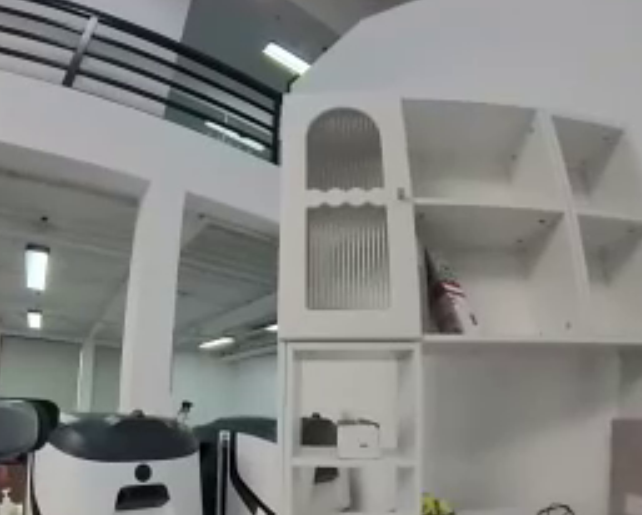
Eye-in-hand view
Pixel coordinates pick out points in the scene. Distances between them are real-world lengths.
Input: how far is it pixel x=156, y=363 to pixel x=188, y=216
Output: 3.7 feet
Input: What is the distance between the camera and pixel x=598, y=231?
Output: 3.1 feet
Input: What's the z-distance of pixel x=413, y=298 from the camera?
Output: 2.6 feet
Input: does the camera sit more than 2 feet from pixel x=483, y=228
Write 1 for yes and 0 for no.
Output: 1
